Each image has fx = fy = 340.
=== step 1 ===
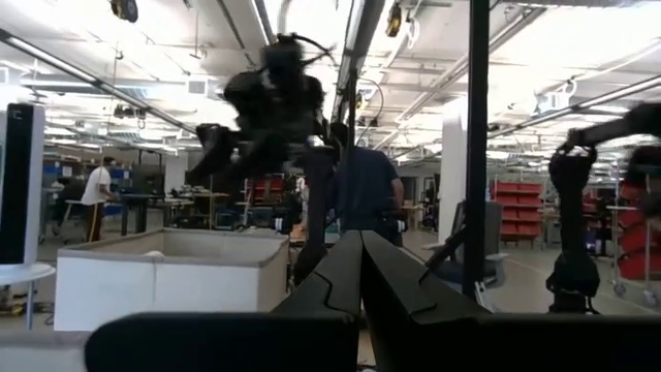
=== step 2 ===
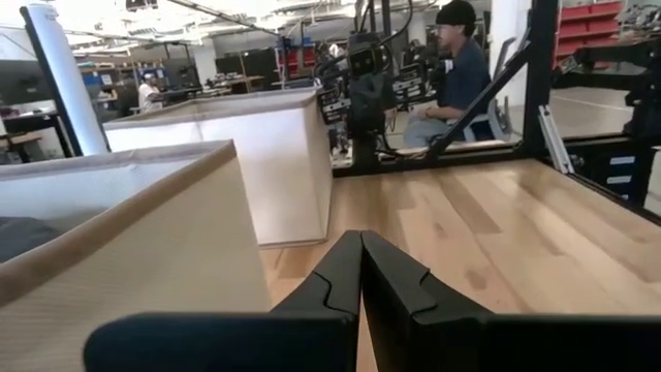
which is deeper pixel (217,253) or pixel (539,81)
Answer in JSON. {"value": "pixel (539,81)"}
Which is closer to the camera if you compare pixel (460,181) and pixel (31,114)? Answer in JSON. {"value": "pixel (460,181)"}
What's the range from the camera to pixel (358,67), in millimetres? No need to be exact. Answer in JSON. {"value_mm": 573}
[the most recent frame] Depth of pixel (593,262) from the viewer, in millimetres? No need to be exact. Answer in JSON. {"value_mm": 377}
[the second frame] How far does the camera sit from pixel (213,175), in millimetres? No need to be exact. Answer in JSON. {"value_mm": 177}
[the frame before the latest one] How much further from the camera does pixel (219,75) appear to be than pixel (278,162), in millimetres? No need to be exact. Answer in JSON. {"value_mm": 4170}
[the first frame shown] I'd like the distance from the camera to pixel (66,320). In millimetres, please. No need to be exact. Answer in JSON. {"value_mm": 429}
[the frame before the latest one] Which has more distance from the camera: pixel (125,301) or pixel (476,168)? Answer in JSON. {"value": "pixel (476,168)"}
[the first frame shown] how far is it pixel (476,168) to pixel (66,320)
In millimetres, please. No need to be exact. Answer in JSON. {"value_mm": 788}
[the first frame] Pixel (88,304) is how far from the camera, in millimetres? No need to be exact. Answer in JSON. {"value_mm": 430}
